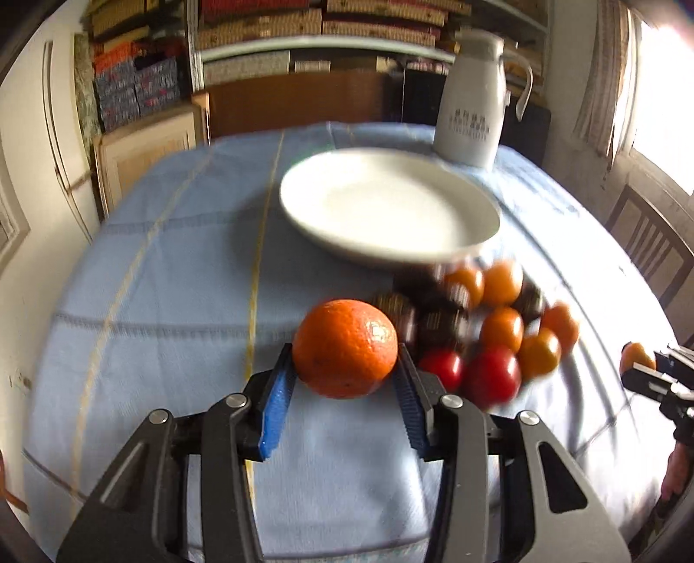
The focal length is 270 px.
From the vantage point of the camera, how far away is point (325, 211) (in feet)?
0.97

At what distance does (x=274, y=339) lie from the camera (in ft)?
0.63

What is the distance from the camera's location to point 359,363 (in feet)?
0.33

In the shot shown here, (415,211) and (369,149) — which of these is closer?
(415,211)

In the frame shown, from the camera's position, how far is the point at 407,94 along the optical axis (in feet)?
3.08

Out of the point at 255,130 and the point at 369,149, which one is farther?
the point at 255,130

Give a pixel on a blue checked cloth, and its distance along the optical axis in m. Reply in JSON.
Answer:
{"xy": [173, 259], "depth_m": 0.248}

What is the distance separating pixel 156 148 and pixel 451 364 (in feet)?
4.34

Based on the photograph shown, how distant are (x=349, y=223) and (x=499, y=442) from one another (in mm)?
252

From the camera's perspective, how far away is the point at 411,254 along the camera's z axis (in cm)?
19.9

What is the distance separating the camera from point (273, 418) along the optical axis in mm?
78

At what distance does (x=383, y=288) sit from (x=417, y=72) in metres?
1.18

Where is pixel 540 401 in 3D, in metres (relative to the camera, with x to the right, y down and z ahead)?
(0.153, 0.090, 0.151)

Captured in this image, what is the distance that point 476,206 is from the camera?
0.982 feet

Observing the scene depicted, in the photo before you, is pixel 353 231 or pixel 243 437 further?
pixel 353 231

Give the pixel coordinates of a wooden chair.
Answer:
[646, 242]

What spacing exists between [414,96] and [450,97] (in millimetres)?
743

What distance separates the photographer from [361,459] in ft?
0.44

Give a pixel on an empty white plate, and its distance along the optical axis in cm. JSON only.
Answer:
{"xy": [385, 208], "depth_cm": 31.2}

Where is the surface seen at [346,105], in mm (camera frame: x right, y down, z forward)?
(13, -816, 1007)

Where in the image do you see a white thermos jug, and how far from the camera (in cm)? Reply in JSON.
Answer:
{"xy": [472, 103], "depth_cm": 37.1}
